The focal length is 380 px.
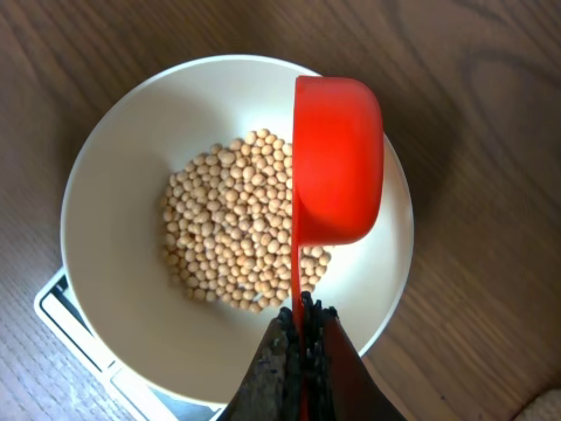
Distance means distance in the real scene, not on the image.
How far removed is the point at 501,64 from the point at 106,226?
29.8cm

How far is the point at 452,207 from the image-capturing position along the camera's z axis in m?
0.279

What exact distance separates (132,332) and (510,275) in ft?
0.853

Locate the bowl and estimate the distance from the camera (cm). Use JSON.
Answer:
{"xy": [109, 176], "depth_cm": 20.1}

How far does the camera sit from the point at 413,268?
0.913ft

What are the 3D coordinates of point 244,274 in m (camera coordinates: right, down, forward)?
(-0.022, 0.040, 0.237)

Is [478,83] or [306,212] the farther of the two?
[478,83]

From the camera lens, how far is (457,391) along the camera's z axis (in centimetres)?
27.4

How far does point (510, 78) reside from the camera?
0.923ft

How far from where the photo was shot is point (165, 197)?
0.240 m

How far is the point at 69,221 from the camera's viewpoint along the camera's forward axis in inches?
7.28

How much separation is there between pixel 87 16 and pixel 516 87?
0.333 m

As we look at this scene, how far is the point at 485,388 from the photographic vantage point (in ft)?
0.897

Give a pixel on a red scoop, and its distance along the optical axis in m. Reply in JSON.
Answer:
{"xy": [334, 158], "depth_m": 0.102}

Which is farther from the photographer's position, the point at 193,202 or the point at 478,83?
the point at 478,83

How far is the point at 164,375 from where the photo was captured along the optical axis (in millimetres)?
183

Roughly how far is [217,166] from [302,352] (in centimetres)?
17.5

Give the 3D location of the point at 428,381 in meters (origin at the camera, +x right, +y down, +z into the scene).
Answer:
(0.109, 0.126, 0.275)

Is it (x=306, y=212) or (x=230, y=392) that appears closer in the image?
(x=306, y=212)
